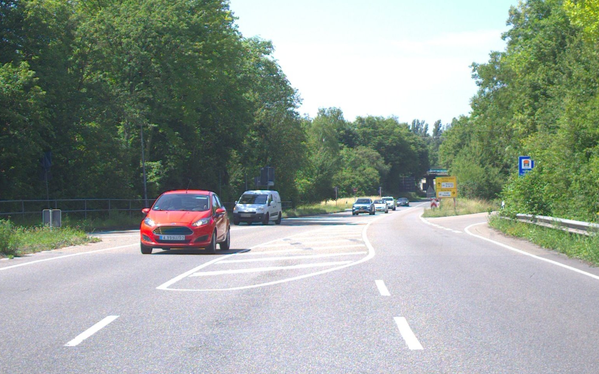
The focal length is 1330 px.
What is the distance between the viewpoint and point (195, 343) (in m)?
12.5

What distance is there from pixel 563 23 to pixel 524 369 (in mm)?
45061

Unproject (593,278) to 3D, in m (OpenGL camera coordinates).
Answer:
(4.80, -1.48, -21.58)

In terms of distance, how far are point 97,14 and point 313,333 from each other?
5472 centimetres

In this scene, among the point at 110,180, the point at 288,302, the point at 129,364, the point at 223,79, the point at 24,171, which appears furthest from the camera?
the point at 223,79

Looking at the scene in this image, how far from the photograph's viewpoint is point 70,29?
191ft

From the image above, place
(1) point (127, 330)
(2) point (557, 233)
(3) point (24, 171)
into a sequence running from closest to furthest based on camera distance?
(1) point (127, 330), (2) point (557, 233), (3) point (24, 171)

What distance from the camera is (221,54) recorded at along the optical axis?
7315 centimetres

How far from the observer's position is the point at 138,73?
6816 cm

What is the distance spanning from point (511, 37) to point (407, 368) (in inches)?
2106

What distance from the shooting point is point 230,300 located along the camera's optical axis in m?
17.2

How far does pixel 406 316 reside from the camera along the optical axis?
15.1 meters

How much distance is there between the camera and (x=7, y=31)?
187ft

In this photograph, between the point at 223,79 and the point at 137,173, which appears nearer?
the point at 137,173

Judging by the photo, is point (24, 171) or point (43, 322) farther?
point (24, 171)

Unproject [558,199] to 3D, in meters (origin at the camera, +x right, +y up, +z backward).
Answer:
(7.72, -0.38, -39.45)

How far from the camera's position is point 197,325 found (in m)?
14.1

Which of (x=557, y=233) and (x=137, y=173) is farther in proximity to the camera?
(x=137, y=173)

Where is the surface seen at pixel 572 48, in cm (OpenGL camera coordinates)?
(1112, 561, -5407)

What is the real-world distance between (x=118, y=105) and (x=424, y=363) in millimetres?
52921

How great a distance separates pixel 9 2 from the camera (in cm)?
5733

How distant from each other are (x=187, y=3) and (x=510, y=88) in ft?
54.0

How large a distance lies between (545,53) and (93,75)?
22173 mm
